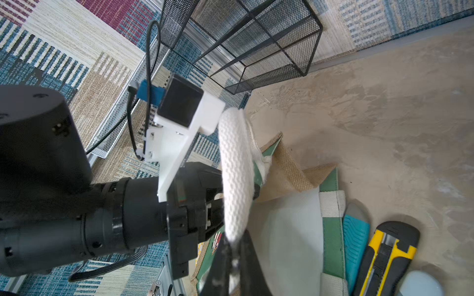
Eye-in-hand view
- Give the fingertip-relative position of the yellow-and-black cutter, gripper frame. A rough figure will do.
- 19 centimetres right; 11 centimetres down; 7 centimetres forward.
